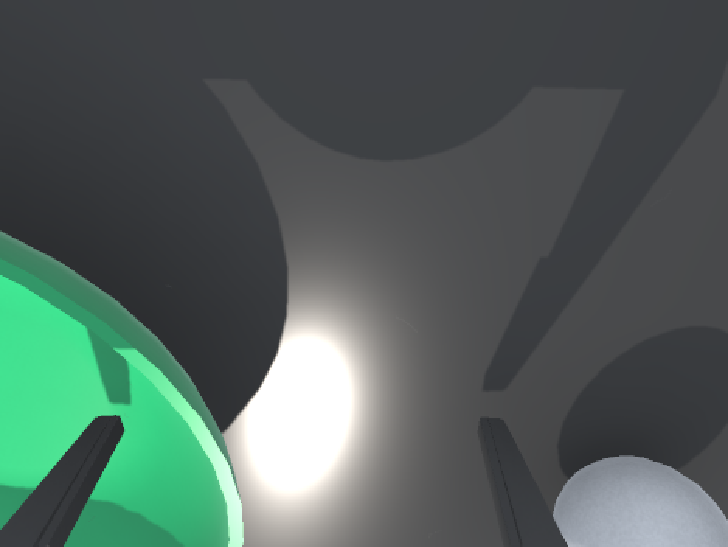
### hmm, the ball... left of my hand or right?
right

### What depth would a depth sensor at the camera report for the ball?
about 11.6 cm

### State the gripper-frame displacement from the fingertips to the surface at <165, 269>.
left by 2.9 cm, up by 4.1 cm and forward by 0.8 cm

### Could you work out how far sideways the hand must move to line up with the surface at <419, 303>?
right by 2.9 cm

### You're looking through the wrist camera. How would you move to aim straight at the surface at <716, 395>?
right by 10.8 cm and up by 0.4 cm

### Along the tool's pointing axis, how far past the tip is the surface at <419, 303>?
about 0.7 cm

